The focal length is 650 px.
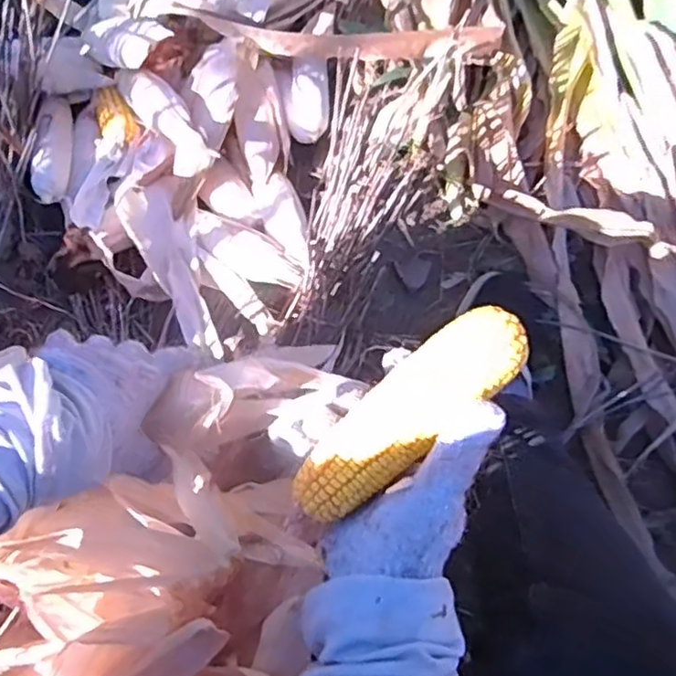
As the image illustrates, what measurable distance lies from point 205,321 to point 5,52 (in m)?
0.42

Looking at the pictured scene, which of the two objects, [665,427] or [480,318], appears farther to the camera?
[665,427]

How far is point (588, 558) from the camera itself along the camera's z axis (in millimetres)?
504

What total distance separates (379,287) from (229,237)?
20.9 cm

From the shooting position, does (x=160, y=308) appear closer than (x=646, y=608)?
No

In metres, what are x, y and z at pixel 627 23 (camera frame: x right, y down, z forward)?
(0.341, -0.387, 0.882)

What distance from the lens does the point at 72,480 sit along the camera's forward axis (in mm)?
400

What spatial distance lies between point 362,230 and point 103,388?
518mm

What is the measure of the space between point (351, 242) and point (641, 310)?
1.159ft

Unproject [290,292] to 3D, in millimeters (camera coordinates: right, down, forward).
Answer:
(-73, -60, 872)

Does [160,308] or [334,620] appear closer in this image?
[334,620]

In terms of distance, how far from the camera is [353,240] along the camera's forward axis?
2.877 ft

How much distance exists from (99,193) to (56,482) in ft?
1.82

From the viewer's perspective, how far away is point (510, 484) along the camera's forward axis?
62.2cm

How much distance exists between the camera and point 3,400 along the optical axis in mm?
379

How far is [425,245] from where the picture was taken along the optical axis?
2.994 ft

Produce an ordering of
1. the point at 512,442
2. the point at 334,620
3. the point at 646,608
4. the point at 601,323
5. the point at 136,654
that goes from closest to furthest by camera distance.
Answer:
the point at 334,620 < the point at 646,608 < the point at 136,654 < the point at 512,442 < the point at 601,323

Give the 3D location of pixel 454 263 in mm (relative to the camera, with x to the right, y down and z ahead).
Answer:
(141, -97, 897)

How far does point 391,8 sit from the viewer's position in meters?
0.85

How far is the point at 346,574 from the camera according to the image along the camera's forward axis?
1.320ft

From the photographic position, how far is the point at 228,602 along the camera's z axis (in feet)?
2.08

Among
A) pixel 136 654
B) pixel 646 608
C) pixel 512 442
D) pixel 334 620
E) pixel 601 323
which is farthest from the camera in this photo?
pixel 601 323

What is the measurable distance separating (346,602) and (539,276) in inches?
21.90
